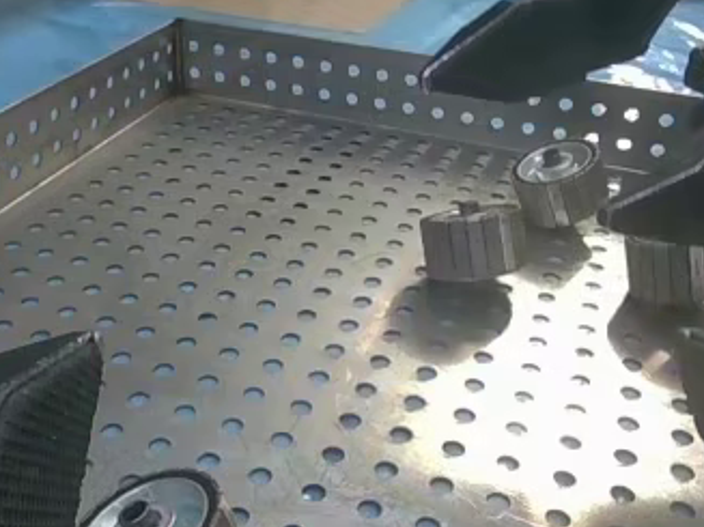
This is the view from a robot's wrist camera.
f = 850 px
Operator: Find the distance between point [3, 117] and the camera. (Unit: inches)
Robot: ~12.6 in.
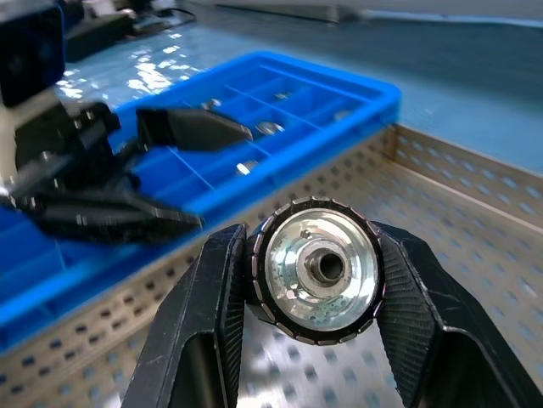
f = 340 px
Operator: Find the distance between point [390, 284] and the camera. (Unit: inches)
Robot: ~3.1 in.
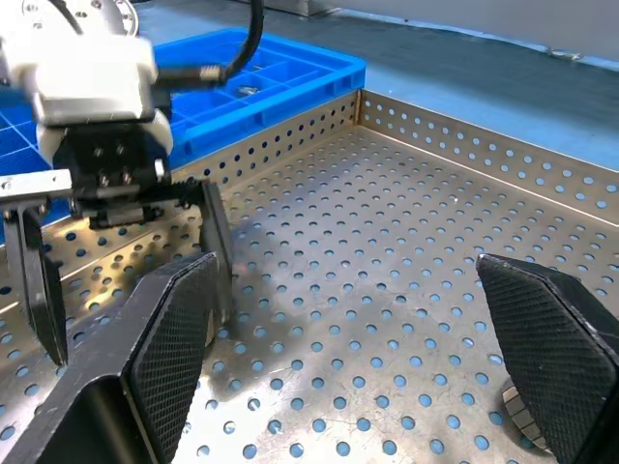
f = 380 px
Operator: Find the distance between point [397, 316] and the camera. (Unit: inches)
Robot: ~9.0 in.
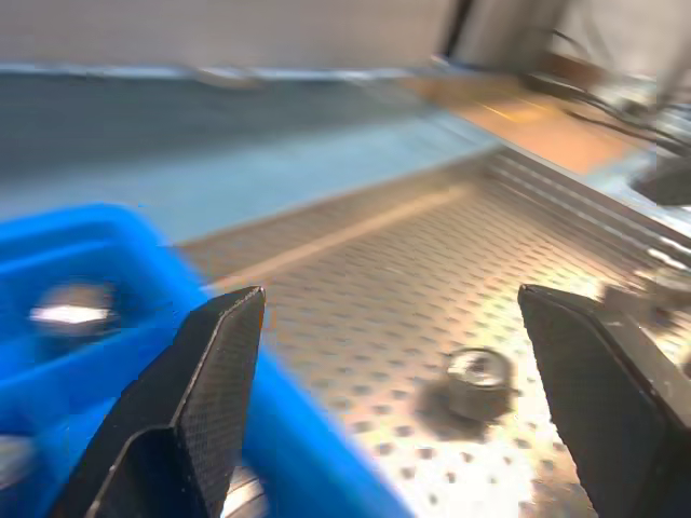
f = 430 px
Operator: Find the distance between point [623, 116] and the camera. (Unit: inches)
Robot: ~33.8 in.
